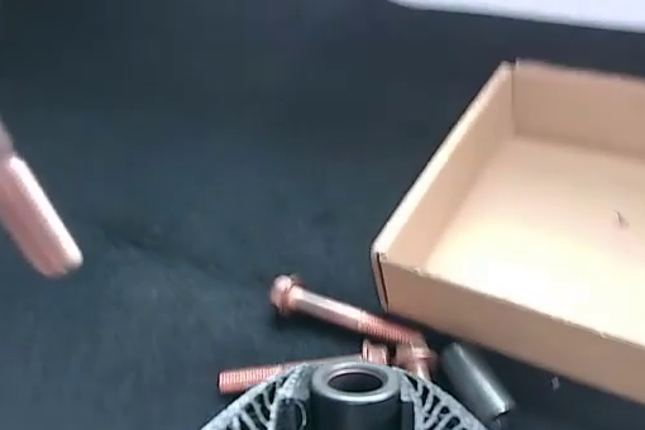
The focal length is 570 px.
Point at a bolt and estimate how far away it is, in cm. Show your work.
Location: (412, 357)
Edges: (397, 350), (434, 364)
Apparent size = √((434 - 397)² + (364 - 350)²) = 40 px
Real size ≈ 1.6 cm
Distance = focal length · real size / apparent size = 570 · 1.6 / 40 = 22.8 cm
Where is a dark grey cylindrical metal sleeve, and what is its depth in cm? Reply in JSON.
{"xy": [354, 395], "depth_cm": 11.5}
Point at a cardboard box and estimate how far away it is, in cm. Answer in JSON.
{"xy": [582, 233], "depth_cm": 27.5}
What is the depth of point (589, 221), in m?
0.279
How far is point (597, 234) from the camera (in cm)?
27.3
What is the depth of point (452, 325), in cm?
24.1
